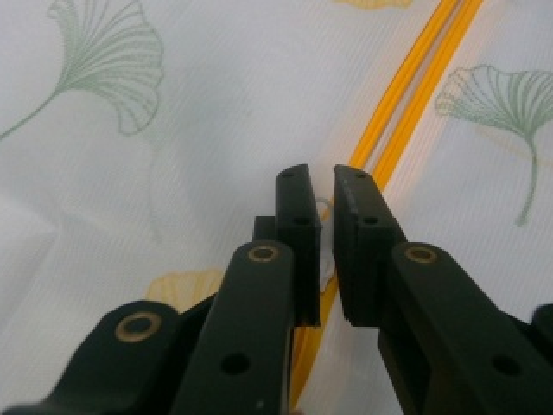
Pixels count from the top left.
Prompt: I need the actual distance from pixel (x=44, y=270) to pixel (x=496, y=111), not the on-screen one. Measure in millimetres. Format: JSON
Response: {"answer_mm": 146}

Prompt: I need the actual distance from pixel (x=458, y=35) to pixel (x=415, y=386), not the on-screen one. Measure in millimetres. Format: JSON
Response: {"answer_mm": 121}

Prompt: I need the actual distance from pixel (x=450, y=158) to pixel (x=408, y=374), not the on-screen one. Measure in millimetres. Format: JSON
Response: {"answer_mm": 75}

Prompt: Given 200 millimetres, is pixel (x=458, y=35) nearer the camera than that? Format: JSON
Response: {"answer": true}

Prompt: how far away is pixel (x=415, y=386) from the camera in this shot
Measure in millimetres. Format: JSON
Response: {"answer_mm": 64}

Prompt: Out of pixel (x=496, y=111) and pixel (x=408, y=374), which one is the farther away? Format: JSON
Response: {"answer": "pixel (x=496, y=111)"}

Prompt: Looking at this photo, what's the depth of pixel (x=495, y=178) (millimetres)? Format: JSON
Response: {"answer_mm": 115}

